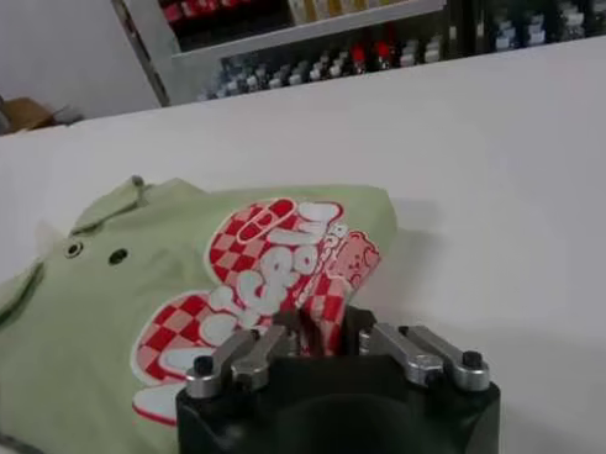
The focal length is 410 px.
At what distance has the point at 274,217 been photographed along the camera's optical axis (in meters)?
0.267

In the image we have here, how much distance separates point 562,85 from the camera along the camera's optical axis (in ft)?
1.193

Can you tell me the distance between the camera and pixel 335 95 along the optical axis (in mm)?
495

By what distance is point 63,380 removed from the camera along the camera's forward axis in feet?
0.783

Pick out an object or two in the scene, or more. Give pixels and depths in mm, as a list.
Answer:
- folded light green polo shirt (64, 321): 280 mm

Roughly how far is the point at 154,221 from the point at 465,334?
0.823 feet

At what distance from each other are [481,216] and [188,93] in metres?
1.446

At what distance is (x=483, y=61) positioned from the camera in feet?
1.477

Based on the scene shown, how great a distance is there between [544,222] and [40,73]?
2932 mm

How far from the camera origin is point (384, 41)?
1.246m

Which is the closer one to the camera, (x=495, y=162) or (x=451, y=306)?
(x=451, y=306)

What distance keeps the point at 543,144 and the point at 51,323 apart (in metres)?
0.381

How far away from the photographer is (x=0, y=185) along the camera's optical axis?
1.981 ft

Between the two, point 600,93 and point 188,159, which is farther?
point 188,159

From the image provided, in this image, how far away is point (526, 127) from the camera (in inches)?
13.05

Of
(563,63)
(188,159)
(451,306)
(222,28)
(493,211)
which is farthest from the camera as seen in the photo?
(222,28)

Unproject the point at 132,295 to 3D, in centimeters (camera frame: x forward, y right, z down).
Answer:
(27.5, -11.3, 4.6)

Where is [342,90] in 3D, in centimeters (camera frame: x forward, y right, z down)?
(49.9, 4.8, -16.6)
